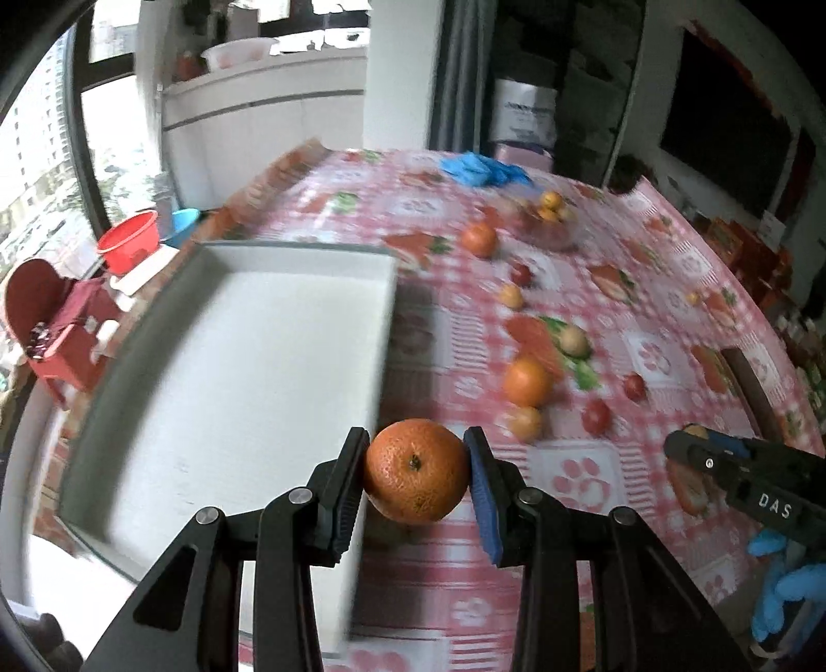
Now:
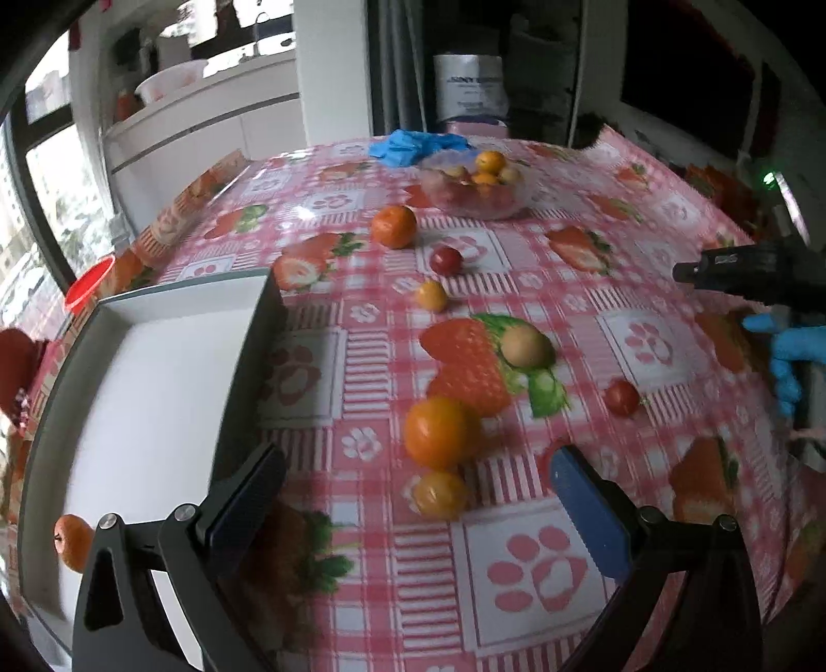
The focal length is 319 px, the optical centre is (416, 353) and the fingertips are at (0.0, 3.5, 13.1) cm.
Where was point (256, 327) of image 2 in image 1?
[392, 293]
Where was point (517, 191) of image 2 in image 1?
[570, 229]
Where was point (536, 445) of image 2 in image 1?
[579, 406]
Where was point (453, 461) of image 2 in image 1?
[536, 404]
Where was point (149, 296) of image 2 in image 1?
[263, 249]
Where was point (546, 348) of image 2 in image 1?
[587, 347]
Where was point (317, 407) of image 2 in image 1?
[434, 359]
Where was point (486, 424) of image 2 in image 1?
[554, 385]
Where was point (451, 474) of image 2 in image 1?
[536, 412]
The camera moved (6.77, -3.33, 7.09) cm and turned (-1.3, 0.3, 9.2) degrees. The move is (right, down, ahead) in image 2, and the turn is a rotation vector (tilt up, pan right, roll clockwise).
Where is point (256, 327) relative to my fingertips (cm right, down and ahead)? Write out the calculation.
In image 1: (392, 293)
Lens distortion: too large to triangulate
Depth: about 17.3 cm
Right of the camera: about -9.5 cm
Down from the camera: about -1.6 cm
From the fingertips = (right, down, depth) - fingertips = (-9.5, -1.6, 17.3) - (0.0, 3.5, 13.1) = (-9.5, -5.1, 4.2) cm
If I closed now, would that point be between the fingertips? no
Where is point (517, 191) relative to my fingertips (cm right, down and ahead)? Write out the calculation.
In image 1: (570, 229)
Lens distortion: too large to triangulate
Depth: about 27.3 cm
Right of the camera: about 9.8 cm
Down from the camera: about -15.9 cm
From the fingertips = (right, down, depth) - fingertips = (9.8, -15.9, 27.3) - (0.0, 3.5, 13.1) = (9.8, -19.4, 14.2) cm
If I closed now, would that point be between the fingertips? no
